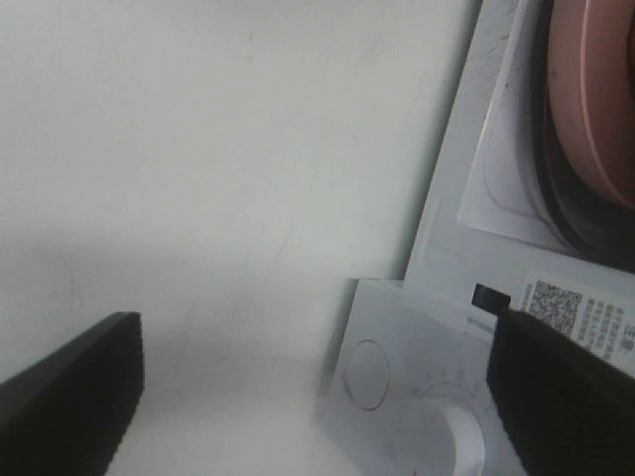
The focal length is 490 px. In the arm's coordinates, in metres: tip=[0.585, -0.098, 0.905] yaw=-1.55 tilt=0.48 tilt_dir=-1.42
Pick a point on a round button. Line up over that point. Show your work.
Round button: pixel (367, 371)
Where the gripper would land: (169, 197)
Gap right in the picture ~ 0.094 m
Gap up in the picture ~ -0.103 m
Picture right, in the arm's axes = (cos(yaw), sin(yaw)) = (cos(-1.55), sin(-1.55)) = (0.021, -1.000)
Picture up, in the arm's axes = (-sin(yaw), cos(yaw)) = (1.000, 0.021)
Move = gap right * picture right + gap up * picture up = 0.094 * (0.021, -1.000) + (-0.103) * (1.000, 0.021) = (-0.101, -0.096) m
Goal = tip + move = (0.585, -0.098) + (-0.101, -0.096) = (0.484, -0.194) m
Length of the move = sqrt((-0.101)**2 + (-0.096)**2) = 0.139 m
Lined up before moving (within 0.02 m)? 0.139 >= 0.02, so no
